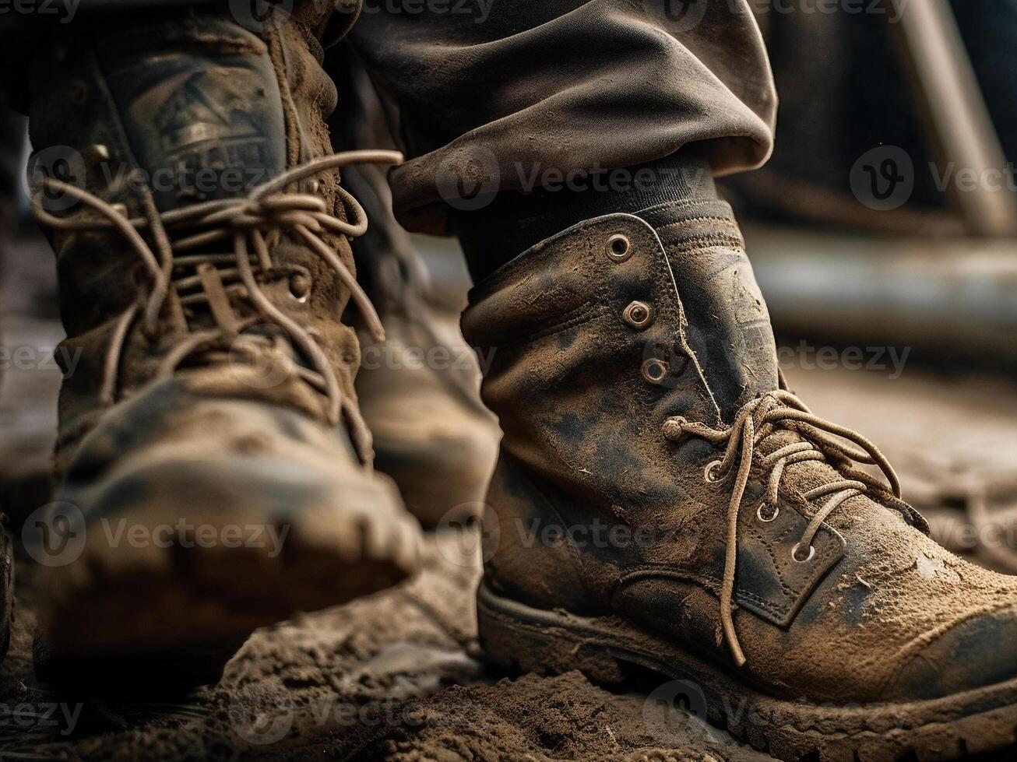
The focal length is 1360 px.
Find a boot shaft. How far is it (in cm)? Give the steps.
Position in the image: (616, 407)
Opposite edges: (608, 219), (648, 571)
Size in pixels = √((648 − 608)² + (571 − 219)²) = 354 px
True size ≈ 15.4 cm
Distance from the camera = focal length × true size ÷ size in pixels = 1360 × 15.4 ÷ 354 = 59.2 cm
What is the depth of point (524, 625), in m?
0.63
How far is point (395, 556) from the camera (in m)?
0.44
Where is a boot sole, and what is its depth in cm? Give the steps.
Position in the image: (203, 602)
Opposite edges: (35, 650), (420, 540)
Size in pixels = √((420 − 35)² + (650 − 540)²) = 400 px
True size ≈ 13.0 cm
Distance from the camera = focal length × true size ÷ size in pixels = 1360 × 13.0 ÷ 400 = 44.2 cm
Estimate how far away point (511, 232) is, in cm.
62.0
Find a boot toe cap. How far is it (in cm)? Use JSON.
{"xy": [1006, 642], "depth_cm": 51.4}
